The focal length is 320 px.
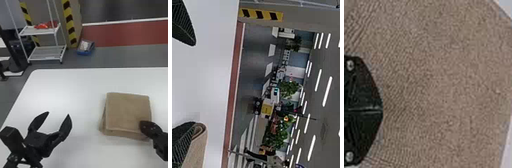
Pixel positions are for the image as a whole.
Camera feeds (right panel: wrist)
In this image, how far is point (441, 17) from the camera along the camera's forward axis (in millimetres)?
242

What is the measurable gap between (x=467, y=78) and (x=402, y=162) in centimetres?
8.7

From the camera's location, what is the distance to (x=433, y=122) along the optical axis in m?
0.225

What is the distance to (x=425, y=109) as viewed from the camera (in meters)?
0.223

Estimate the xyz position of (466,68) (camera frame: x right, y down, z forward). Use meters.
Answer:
(0.032, -0.012, 0.254)

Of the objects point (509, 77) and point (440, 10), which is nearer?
point (440, 10)

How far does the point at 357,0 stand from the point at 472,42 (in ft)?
0.328

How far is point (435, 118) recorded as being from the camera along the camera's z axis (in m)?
0.228

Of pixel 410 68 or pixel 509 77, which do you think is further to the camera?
pixel 509 77

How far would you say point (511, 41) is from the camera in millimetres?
296

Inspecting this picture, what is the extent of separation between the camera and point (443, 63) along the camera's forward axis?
238 millimetres

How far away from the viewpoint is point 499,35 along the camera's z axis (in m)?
0.284

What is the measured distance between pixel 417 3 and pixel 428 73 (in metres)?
0.049

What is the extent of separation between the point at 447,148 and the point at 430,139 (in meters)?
0.018

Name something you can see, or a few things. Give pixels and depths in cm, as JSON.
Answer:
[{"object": "towel", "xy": [450, 73], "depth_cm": 24.2}]

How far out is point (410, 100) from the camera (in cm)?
21.6

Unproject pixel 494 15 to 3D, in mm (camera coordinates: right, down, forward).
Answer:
(60, -62, 281)

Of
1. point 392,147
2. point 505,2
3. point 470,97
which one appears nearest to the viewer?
point 392,147
